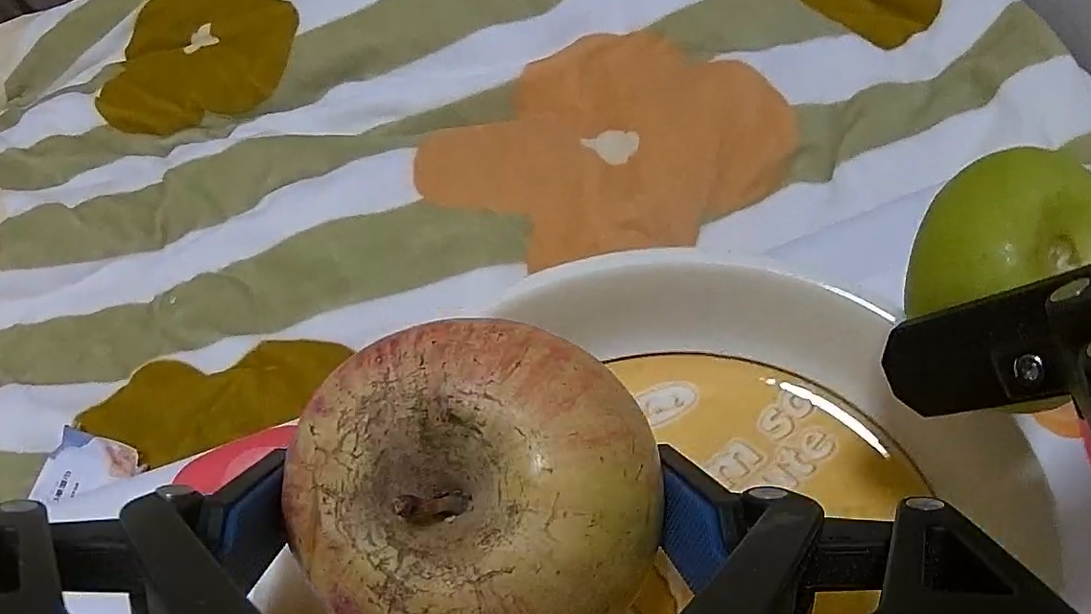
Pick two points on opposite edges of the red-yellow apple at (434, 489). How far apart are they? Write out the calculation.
True size: about 6.6 cm
Opposite edges: (283, 489), (663, 489)
Size in the image = 663 - 283 = 380 px
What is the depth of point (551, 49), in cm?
58.4
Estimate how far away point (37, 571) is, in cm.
7.2
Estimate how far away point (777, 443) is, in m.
0.184
